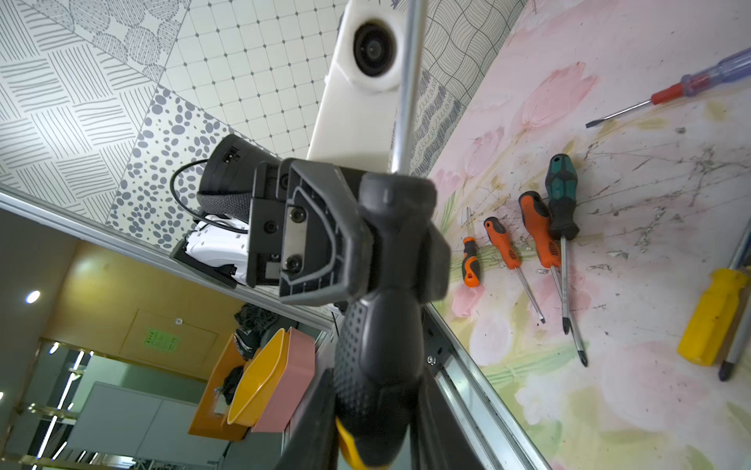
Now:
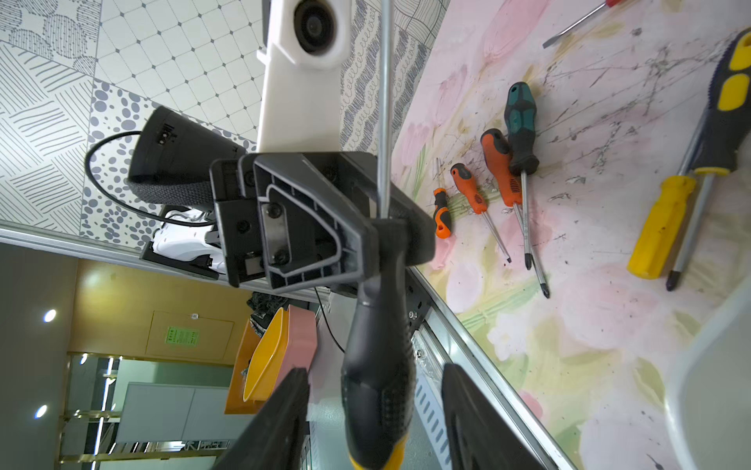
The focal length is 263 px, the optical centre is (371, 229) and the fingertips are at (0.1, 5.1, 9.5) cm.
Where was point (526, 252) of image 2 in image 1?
[564, 316]
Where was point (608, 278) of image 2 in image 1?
[653, 357]
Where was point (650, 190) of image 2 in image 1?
[698, 277]
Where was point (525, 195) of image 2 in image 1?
[564, 260]
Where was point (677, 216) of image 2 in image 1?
[730, 307]
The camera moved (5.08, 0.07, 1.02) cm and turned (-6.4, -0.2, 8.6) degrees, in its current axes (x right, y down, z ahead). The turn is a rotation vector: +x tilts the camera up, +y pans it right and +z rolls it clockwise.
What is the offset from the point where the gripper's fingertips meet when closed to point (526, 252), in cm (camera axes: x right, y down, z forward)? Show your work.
Match in image 1: (564, 316)
Lens distortion: small
Without the rotation = (564, 316) rotated by (6.4, 0.2, -8.6) degrees = (569, 256)
Shift in x = 569 - 526 = 43 px
Pixels from centre = 569 - 371 = 198 px
Depth = (focal length * move right - pixels from centre * move ahead) / shift = (263 * 5.08 - 198 * 1.02) / 43 = (1336.04 - 201.96) / 43 = 1134.08 / 43 = 26.4 cm
Right of the camera ≈ 15.5 cm
Down from the camera ≈ 2.1 cm
From the fingertips = (right, down, depth) - fingertips = (15.5, 2.1, 26.4) - (0.1, 5.1, 9.5) = (15.4, -3.0, 16.9) cm
Between the fingers? no
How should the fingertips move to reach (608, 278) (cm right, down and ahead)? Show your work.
Match in image 1: (653, 357)
Lens distortion: small
Without the rotation = (653, 357) rotated by (6.4, 0.2, -8.6) degrees = (658, 282)
Shift in x = 658 - 608 = 50 px
Pixels from centre = 658 - 371 = 287 px
Depth = (focal length * move right - pixels from centre * move ahead) / shift = (263 * 5.08 - 287 * 1.02) / 50 = (1336.04 - 292.74) / 50 = 1043.3 / 50 = 20.9 cm
Right of the camera ≈ 18.9 cm
Down from the camera ≈ 3.7 cm
From the fingertips = (right, down, depth) - fingertips = (18.9, 3.7, 20.9) - (0.1, 5.1, 9.5) = (18.8, -1.4, 11.4) cm
Between the fingers? no
